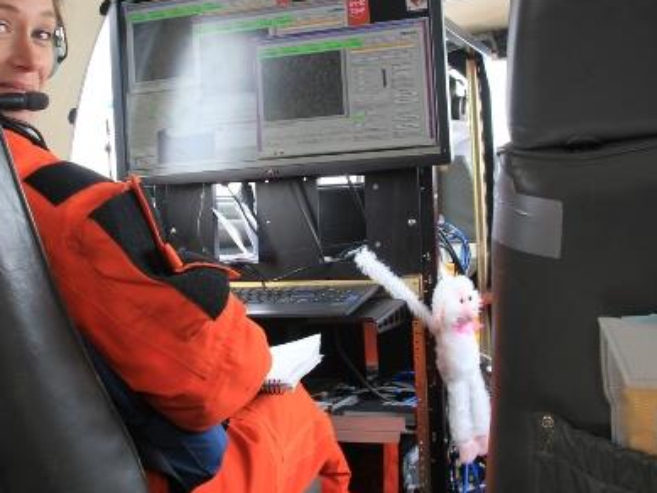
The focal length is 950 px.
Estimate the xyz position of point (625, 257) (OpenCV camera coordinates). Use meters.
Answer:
(0.40, 0.01, 1.30)

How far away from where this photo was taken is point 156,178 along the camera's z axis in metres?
2.96

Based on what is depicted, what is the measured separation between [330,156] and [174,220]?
61 cm

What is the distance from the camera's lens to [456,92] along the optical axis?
3.47 m

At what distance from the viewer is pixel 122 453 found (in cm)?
146

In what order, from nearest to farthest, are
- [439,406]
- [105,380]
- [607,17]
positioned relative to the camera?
[607,17], [105,380], [439,406]

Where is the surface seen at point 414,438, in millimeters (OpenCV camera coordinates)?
(245, 547, 2777)

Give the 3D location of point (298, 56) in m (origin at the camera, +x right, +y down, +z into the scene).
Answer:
(-0.09, -0.56, 2.77)

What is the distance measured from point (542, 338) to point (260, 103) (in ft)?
5.43

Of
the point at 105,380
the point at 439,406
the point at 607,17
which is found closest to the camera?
the point at 607,17

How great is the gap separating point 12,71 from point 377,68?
45.0 inches

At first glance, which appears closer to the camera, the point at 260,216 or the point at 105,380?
the point at 105,380

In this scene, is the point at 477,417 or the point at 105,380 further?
the point at 477,417

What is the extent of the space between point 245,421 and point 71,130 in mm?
2202

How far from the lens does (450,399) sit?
2.60 meters

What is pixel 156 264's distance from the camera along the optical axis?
1.43 meters

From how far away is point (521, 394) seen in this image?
1372mm

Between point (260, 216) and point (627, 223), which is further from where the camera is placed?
point (260, 216)

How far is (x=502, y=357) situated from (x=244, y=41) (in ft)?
5.59

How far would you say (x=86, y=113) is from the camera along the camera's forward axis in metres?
3.89

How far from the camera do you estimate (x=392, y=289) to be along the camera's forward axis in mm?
2602

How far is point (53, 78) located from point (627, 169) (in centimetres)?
277

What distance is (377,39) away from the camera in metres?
2.69
